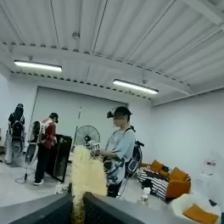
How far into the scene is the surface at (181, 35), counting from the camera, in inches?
Roughly 72.6 inches.
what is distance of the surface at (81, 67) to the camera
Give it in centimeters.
Roughly 347.6 centimeters.
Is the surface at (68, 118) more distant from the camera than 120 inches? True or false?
True.
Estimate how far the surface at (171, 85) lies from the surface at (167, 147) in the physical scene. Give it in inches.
Roughly 73.2 inches.
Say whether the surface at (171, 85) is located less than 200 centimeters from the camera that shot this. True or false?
False.
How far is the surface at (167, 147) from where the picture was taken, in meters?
Roughly 3.870 meters.
